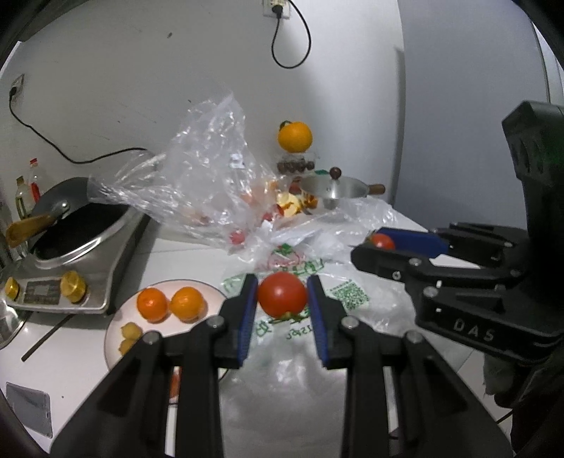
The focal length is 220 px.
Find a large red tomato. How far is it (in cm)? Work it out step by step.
Position in the image: (282, 295)
Endpoints: (277, 272), (286, 313)
Size in the image = √((286 − 277)² + (313 − 272)²) = 42 px
Real size ≈ 2.3 cm
Distance = focal length × real size ÷ size in the image = 220 × 2.3 ÷ 42 = 12.0 cm
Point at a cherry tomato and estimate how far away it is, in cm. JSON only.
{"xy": [382, 240], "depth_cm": 14.1}
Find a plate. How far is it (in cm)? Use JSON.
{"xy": [171, 326], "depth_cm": 23.0}
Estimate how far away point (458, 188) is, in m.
0.446
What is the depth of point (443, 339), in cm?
19.3
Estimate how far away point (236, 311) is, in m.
0.087
